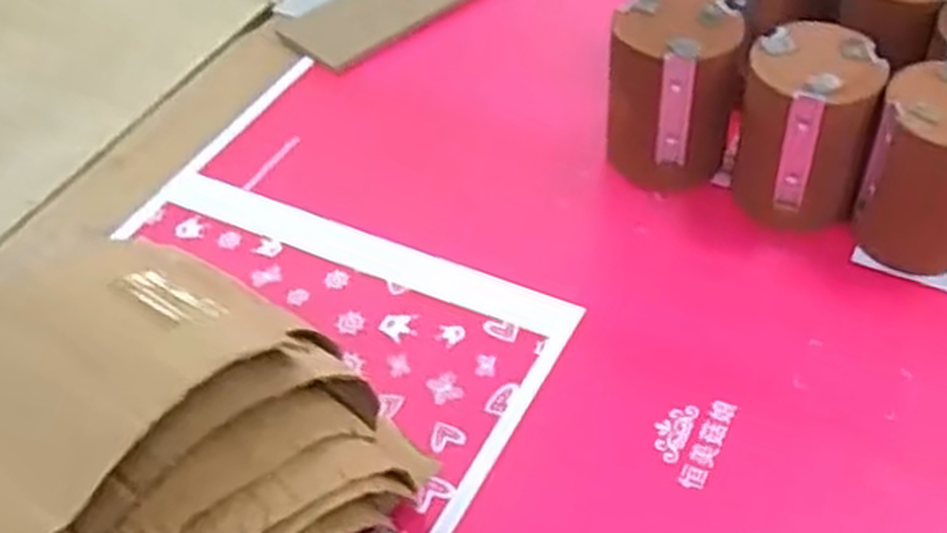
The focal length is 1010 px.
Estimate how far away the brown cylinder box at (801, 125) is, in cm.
62.5
